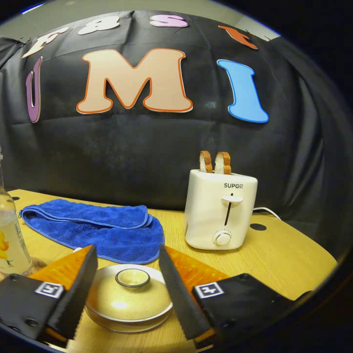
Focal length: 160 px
> In this image, which is closer: the folded blue towel at [98, 228] or the teacup lid at [128, 289]? Reply in plain English.
In the comparison between the folded blue towel at [98, 228] and the teacup lid at [128, 289], the closer to the camera is the teacup lid.
> I want to know how far the white toaster at [220, 210] is from the folded blue towel at [98, 228]. A rough figure will do. Reply in plain English.
The direct distance between the white toaster at [220, 210] and the folded blue towel at [98, 228] works out to 0.27 m.
> Report the depth value at the white toaster at [220, 210]. A rough figure will do. Reply in plain English.
The white toaster at [220, 210] sits 0.28 m from the camera.
